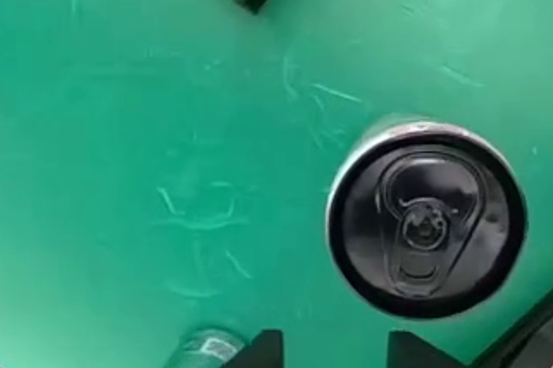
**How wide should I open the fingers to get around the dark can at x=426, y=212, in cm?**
~5.7 cm

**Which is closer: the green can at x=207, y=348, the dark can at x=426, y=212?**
the dark can

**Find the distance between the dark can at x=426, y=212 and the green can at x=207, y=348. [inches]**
~7.7 in

